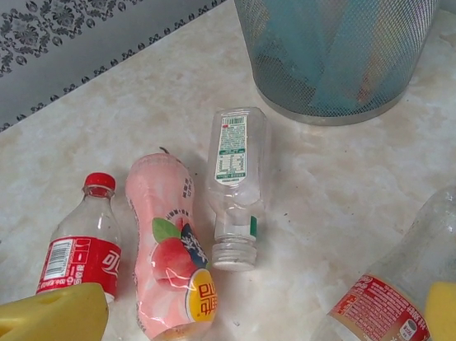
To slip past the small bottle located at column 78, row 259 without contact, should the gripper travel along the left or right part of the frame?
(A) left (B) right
B
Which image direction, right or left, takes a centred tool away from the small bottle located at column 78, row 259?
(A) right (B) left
A
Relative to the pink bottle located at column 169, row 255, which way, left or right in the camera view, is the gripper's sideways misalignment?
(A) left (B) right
B
